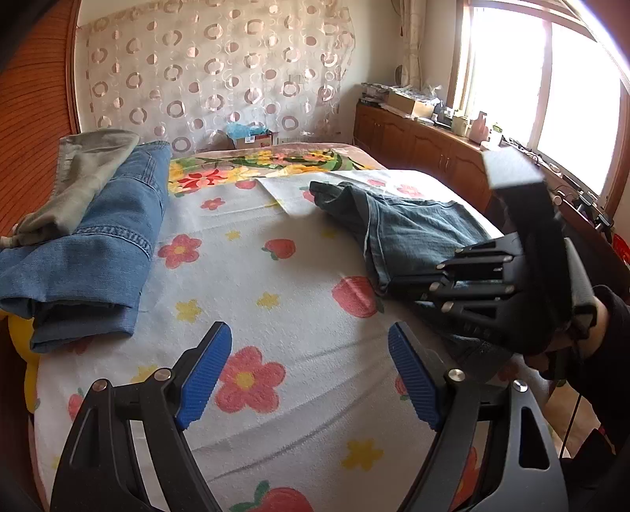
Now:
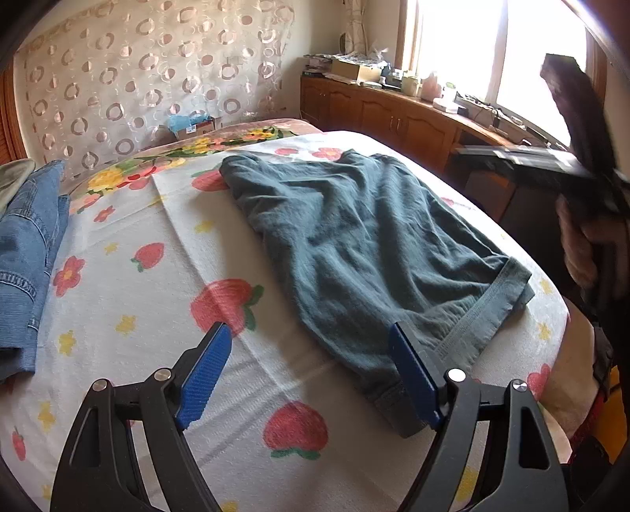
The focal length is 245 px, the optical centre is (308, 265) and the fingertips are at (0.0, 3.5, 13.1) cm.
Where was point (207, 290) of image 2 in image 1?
[343, 282]
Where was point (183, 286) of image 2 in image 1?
[322, 278]
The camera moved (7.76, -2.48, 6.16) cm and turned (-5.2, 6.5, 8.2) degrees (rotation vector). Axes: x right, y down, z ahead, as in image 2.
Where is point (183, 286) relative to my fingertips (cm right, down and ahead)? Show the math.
In image 1: (322, 278)
Lens distortion: too large to triangulate
Estimated depth ≈ 16.0 cm
Right of the camera ≈ -9.1 cm
Down from the camera ≈ 1.5 cm
From the fingertips = (right, down, depth) − fingertips = (-9.1, 1.5, 16.0) − (0.0, 3.5, 13.1) = (-9.1, -2.0, 2.9) cm
Would closing now pinch that exact spot? no
